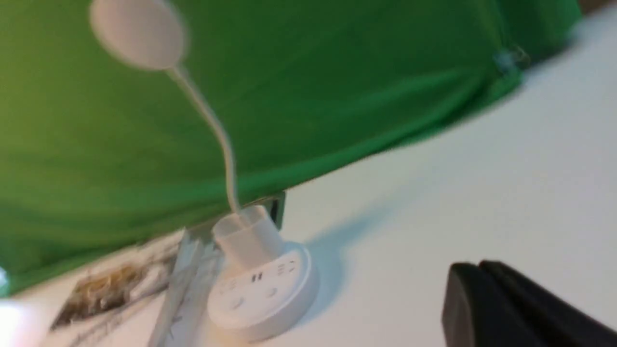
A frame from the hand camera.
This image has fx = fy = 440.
depth to point x=524, y=192: 0.47 m
deeper of point x=595, y=217 and point x=429, y=112: Point x=429, y=112
point x=5, y=138 depth: 0.67 m
